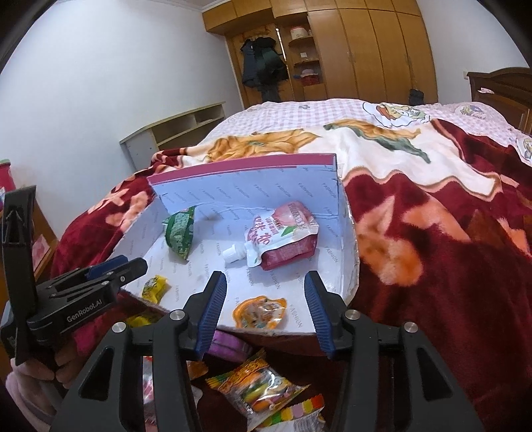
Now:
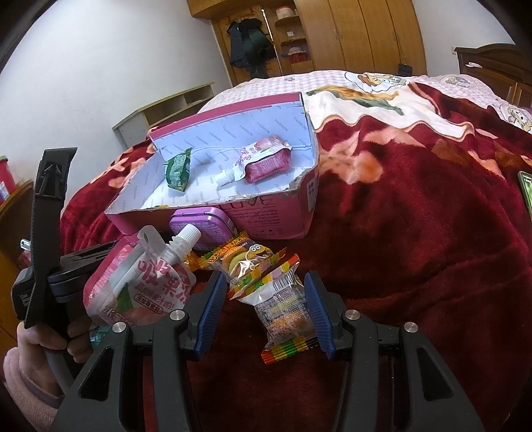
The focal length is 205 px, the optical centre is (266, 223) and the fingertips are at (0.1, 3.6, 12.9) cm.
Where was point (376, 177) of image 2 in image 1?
[415, 279]
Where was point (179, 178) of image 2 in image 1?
[180, 244]
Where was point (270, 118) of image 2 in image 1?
[292, 181]
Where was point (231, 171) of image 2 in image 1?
[243, 248]
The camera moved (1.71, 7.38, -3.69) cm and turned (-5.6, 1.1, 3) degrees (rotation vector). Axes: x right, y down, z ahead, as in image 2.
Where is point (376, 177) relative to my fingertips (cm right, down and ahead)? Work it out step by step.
Same point in image 1: (415, 279)
Lens distortion: too large to triangulate
Depth ≈ 18.1 cm
Right of the camera ≈ 11.0 cm
Down from the camera ≈ -4.6 cm
Offset = (right, down, depth) − fingertips = (11.0, -4.6, 18.1) − (0.1, 3.6, 12.9) = (10.9, -8.2, 5.2) cm
Would the fingertips close on that exact spot? no
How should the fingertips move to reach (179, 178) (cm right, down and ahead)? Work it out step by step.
Same point in image 1: (180, 244)
Lens distortion: too large to triangulate
Depth ≈ 27.3 cm
Right of the camera ≈ -12.7 cm
Down from the camera ≈ -6.6 cm
Offset = (right, down, depth) − fingertips = (-12.7, -6.6, 27.3) − (0.1, 3.6, 12.9) = (-12.8, -10.2, 14.4) cm
Would the fingertips close on that exact spot? no
